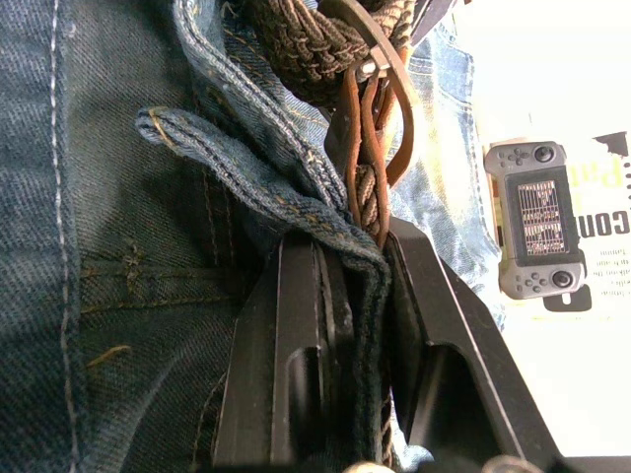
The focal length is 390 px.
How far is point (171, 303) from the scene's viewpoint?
91 millimetres

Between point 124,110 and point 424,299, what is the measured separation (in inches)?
3.32

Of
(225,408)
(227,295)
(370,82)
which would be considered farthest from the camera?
(227,295)

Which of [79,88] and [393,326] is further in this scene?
[79,88]

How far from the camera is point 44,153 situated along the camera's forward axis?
3.11 inches

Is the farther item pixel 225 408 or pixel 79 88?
pixel 79 88

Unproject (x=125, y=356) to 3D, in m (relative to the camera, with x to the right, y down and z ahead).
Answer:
(-0.038, 0.025, 0.079)

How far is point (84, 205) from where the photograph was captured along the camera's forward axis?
8.2cm

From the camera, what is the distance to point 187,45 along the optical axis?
0.074m

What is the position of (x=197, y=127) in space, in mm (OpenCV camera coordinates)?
(-22, -20, 74)

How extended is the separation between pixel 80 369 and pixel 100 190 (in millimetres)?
38

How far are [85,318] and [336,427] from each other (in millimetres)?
53

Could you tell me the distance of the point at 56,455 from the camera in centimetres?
6.6

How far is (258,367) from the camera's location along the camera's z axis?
0.057 metres

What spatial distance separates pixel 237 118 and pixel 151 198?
1.31 inches

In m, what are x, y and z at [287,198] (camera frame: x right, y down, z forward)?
(-0.005, -0.007, 0.072)

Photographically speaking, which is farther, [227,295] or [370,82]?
[227,295]

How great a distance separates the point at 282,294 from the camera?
2.49 inches

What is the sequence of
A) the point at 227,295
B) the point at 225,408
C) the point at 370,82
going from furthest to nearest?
the point at 227,295 → the point at 370,82 → the point at 225,408

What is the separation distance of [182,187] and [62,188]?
29mm

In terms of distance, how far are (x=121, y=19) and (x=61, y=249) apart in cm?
6.4

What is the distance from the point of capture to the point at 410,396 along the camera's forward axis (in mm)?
62

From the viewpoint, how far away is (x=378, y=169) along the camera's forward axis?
0.075 m
